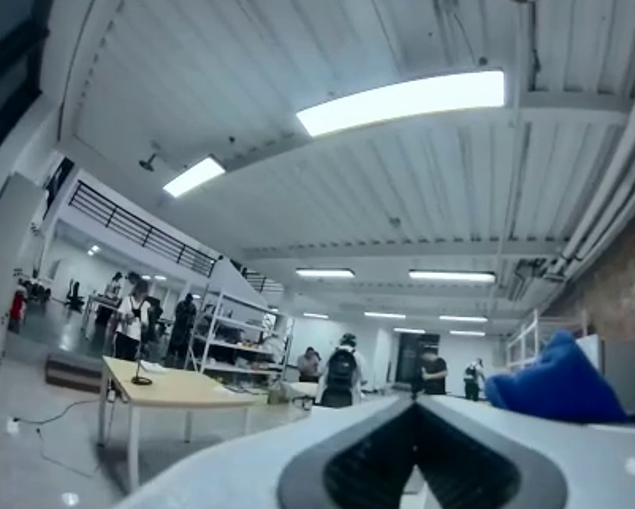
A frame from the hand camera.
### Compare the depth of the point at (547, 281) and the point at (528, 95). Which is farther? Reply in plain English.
I'd go with the point at (547, 281).

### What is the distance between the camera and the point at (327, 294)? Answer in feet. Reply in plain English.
Maybe 16.9 ft.

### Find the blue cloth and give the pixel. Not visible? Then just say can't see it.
(556, 382)

